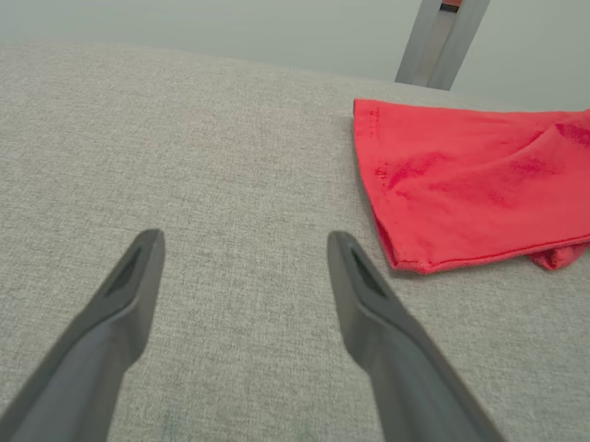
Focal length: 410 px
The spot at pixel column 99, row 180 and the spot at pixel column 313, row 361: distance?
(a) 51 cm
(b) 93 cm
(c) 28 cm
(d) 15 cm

d

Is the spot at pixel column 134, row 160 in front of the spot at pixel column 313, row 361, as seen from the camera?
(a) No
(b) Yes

a

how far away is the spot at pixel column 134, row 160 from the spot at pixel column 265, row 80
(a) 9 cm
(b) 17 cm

b

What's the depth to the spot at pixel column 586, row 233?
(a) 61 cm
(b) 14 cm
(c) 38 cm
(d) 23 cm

d

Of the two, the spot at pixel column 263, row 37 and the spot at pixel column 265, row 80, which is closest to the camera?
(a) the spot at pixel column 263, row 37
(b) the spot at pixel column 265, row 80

b

